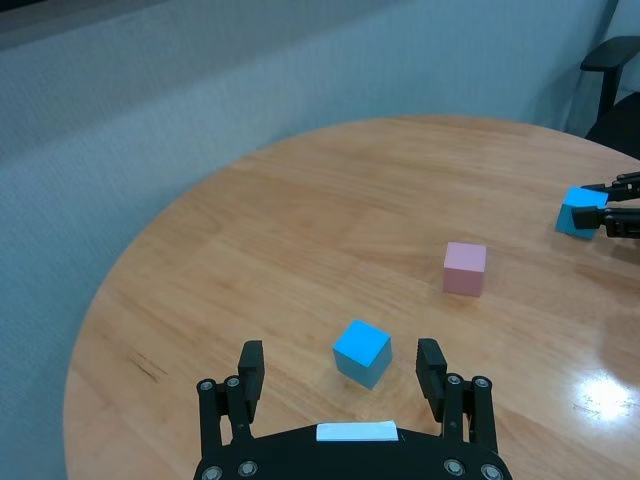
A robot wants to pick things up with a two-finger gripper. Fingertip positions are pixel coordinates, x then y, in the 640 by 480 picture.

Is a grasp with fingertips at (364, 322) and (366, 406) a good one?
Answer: Yes

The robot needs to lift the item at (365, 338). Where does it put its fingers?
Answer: [[347, 408], [381, 319]]

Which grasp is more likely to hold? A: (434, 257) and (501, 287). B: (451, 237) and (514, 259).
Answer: A

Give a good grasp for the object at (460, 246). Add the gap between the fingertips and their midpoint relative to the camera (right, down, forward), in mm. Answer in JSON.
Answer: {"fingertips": [[431, 271], [497, 280]], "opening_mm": 52, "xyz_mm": [124, 27, 328]}

